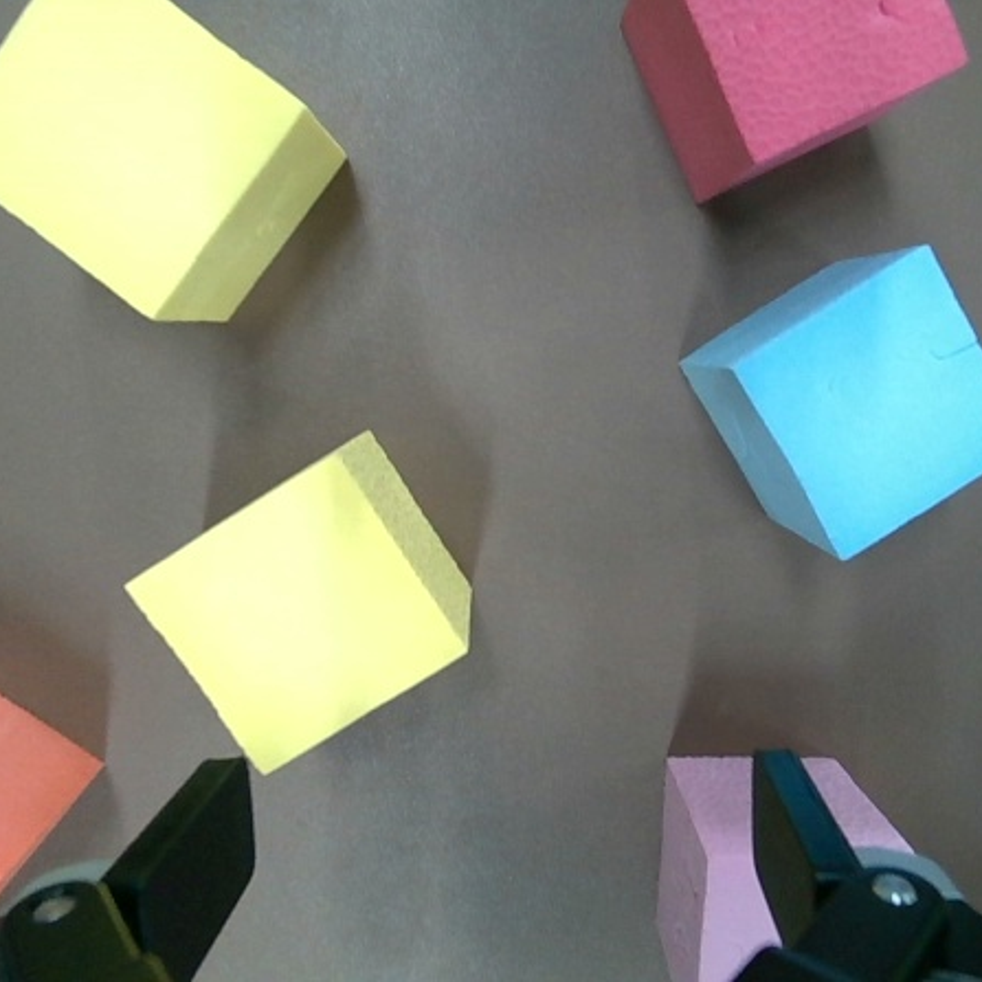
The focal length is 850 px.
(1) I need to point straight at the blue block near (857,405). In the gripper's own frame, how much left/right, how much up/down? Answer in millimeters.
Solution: 88 mm to the right; 67 mm up
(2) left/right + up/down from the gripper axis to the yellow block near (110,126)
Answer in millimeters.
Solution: 91 mm to the left; 131 mm up
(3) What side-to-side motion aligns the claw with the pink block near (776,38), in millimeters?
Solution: 64 mm to the right
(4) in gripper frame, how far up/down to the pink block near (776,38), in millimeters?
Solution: 155 mm up
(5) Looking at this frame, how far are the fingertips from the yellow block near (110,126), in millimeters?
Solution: approximately 166 mm
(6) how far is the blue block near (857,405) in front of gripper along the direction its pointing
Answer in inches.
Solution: approximately 2.4 in
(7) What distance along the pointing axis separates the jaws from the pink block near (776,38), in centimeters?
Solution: approximately 5.7 cm
